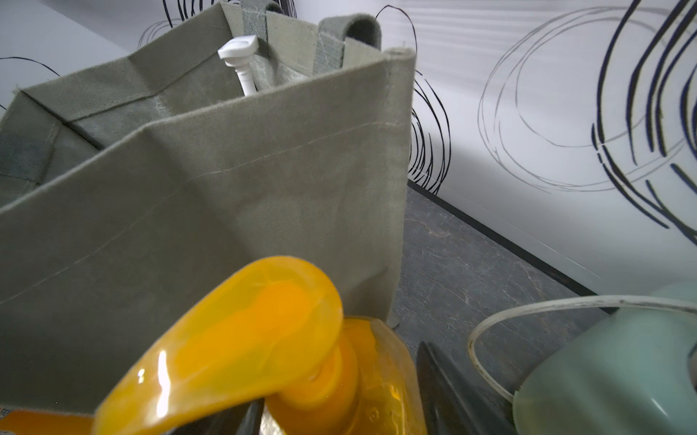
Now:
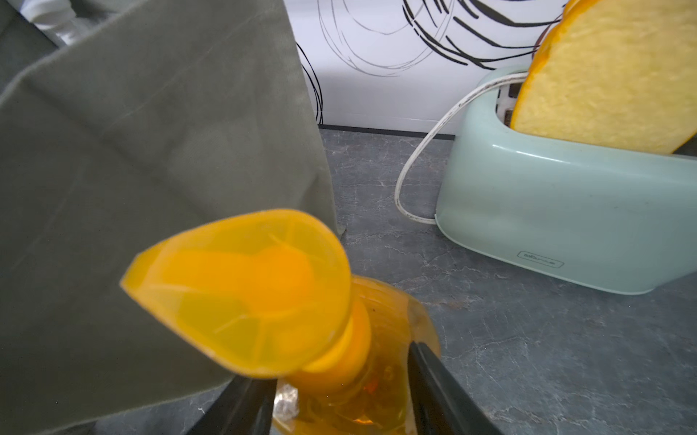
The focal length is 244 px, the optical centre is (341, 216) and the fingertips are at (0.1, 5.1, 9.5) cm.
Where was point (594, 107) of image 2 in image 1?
out of view
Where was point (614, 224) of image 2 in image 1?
out of view
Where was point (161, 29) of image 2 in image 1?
[269, 116]
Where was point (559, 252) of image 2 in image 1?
out of view
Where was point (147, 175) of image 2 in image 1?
[214, 218]
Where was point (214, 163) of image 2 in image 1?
[280, 226]
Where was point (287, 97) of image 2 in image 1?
[380, 197]
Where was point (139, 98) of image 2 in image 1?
[230, 163]
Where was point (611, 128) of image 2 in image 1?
out of view
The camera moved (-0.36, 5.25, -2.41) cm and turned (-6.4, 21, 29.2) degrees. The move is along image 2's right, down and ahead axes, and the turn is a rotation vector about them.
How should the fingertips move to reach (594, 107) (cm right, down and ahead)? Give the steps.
Same point in image 1: out of view, so can't triangulate
Estimated depth ≈ 17.7 cm
Right of the camera ≈ 18.4 cm
Down from the camera ≈ -7.4 cm
Offset = (right, down, depth) - fingertips = (18.4, -7.4, 17.7) - (0.1, 5.1, 9.5) = (18.3, -12.5, 8.2) cm
Between the fingers? no
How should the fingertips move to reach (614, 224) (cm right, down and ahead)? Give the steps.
Same point in image 1: out of view, so can't triangulate
Estimated depth ≈ 19.5 cm
Right of the camera = (x - centre x) * depth / focal length = (614 - 341) * 19.5 / 244 = 21.8 cm
Down from the camera = (y - centre y) * depth / focal length = (224 - 216) * 19.5 / 244 = 0.6 cm
Offset = (right, down, depth) - fingertips = (21.8, 0.6, 19.5) - (0.1, 5.1, 9.5) = (21.7, -4.5, 10.0) cm
Between the fingers? no
